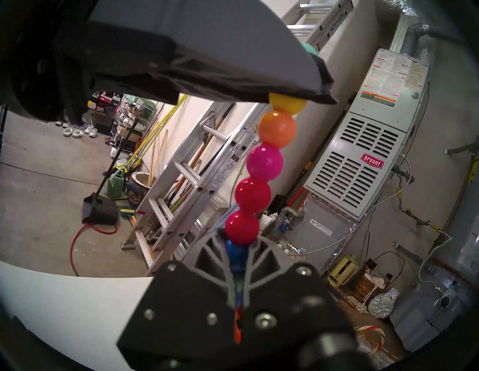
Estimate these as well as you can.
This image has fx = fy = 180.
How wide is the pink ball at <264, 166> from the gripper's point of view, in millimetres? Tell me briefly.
The pink ball at <264, 166> is approximately 21 millimetres in width.
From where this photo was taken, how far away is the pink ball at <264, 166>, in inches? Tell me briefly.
In camera coordinates, the pink ball at <264, 166> has a depth of 3.9 inches.
